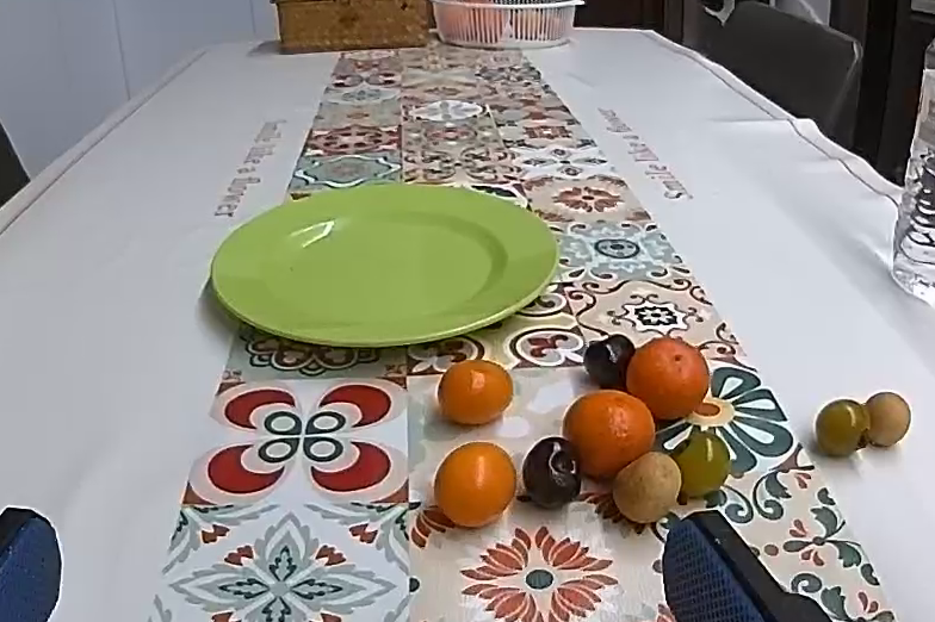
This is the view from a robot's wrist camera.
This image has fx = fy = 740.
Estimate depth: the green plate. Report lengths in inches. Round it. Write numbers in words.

nineteen inches

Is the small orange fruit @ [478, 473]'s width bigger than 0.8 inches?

yes

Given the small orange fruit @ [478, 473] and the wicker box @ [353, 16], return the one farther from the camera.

the wicker box

